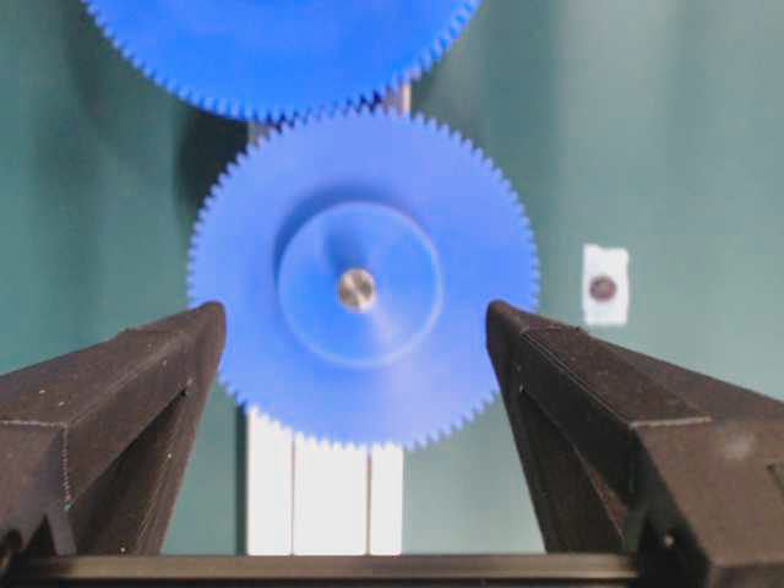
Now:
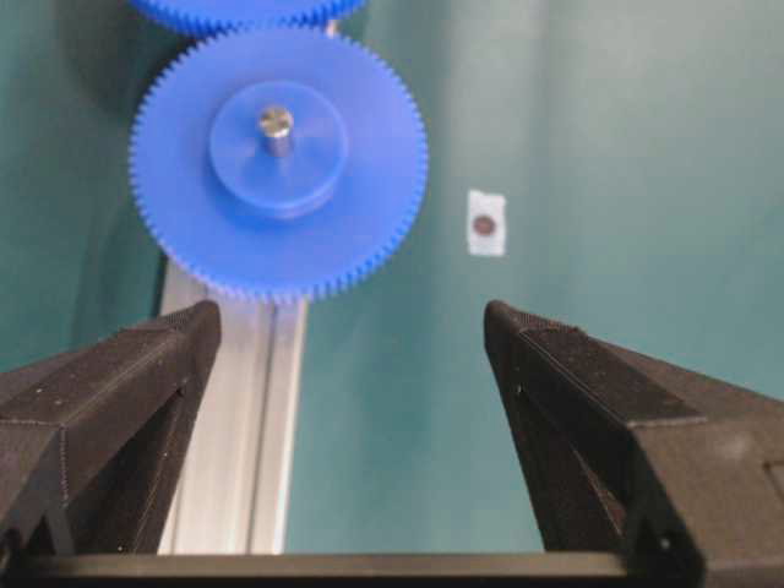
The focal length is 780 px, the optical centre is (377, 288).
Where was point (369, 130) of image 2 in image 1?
[467, 246]
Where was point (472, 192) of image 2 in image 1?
[587, 249]
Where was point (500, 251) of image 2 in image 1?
[622, 319]
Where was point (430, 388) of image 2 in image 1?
hidden
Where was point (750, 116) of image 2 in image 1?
out of view
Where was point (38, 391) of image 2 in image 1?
on the gripper
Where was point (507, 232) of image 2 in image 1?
[631, 295]
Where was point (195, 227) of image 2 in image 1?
[275, 378]
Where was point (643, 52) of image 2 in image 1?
out of view
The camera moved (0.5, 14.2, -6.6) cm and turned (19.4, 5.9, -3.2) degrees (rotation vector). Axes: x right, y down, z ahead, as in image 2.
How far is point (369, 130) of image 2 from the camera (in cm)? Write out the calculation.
Match in image 1: (467, 246)
Lens distortion: small
With the camera's turn undone = (467, 246) rotated by (-19.4, -5.9, 3.2) degrees = (382, 519)
Parallax in y = 519 - 130 = 389 px
Pixels from centre = 519 - 288 = 231 px
Depth = (focal length * move down - pixels from centre * move ahead) / parallax = (780 * 14.2 - 231 * (-6.6)) / 389 = (11076 - (-1524.6)) / 389 = 12600.6 / 389 = 32.4 cm
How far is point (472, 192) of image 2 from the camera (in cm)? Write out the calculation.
Match in image 1: (587, 249)
Lens distortion: small
With the camera's turn undone = (587, 249) rotated by (-19.4, -5.9, 3.2) degrees = (504, 528)
Parallax in y = 528 - 192 = 336 px
Pixels from centre = 528 - 288 = 240 px
Depth = (focal length * move down - pixels from centre * move ahead) / parallax = (780 * 14.2 - 240 * (-6.6)) / 336 = (11076 - (-1584)) / 336 = 12660 / 336 = 37.7 cm
